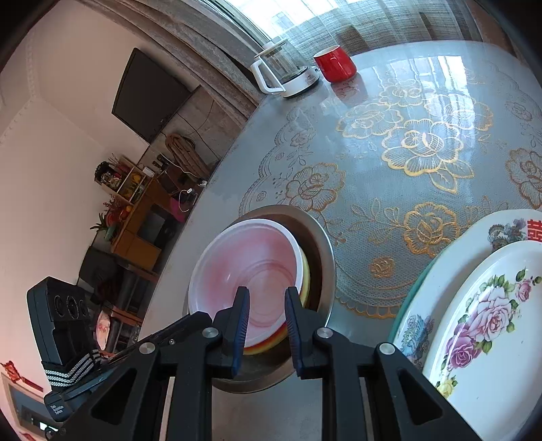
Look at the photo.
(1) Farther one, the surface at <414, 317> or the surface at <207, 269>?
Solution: the surface at <207, 269>
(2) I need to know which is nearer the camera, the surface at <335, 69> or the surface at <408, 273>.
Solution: the surface at <408, 273>
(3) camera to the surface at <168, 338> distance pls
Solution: 0.131 m
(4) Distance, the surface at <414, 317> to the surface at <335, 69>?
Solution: 0.516 m
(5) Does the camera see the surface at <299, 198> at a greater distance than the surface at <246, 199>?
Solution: no
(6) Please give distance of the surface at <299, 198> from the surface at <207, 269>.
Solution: 0.148 m
